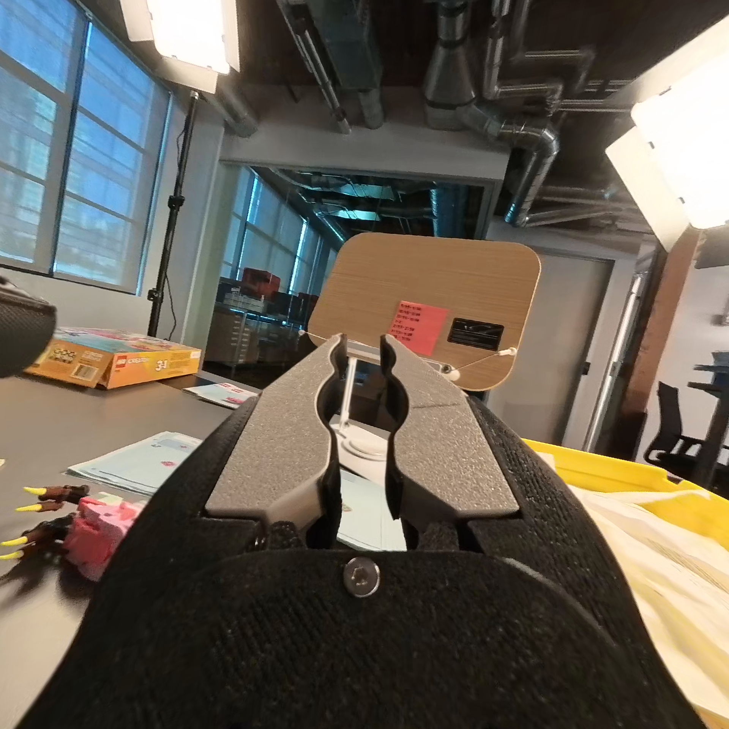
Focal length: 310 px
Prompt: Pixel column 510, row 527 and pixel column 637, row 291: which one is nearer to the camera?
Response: The nearer one is pixel column 510, row 527.

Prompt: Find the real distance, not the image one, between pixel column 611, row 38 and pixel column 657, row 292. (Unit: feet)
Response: About 5.7 feet apart.

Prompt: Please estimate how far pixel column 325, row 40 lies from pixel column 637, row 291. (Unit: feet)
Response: I get 12.8 feet.

